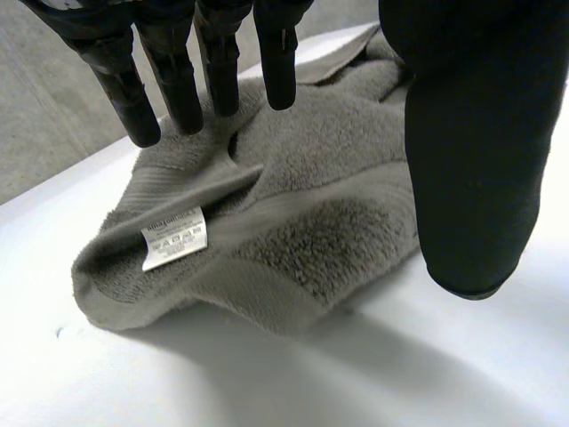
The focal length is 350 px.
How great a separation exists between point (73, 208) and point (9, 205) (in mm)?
202

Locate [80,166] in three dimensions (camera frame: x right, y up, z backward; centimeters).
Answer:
(-37.7, 9.2, -63.8)

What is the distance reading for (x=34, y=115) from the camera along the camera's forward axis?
609mm

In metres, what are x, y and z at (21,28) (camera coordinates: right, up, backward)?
(-0.437, 0.311, -0.574)

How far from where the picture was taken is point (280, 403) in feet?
0.62

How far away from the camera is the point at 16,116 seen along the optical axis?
0.59m

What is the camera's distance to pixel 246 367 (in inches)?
8.34

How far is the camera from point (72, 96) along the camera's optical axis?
2.097ft

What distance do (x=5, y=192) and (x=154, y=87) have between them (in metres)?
0.34

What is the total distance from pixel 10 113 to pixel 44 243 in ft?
1.03

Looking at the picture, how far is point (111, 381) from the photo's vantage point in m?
0.23

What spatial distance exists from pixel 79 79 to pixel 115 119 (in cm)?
9.0

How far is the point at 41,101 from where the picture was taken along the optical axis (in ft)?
2.01

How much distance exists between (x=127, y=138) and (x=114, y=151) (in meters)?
0.06

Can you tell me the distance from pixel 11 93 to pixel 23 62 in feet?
0.19

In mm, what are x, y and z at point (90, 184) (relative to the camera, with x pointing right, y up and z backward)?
(-309, 51, -550)

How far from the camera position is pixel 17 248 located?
438mm

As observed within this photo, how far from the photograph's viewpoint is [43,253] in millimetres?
406
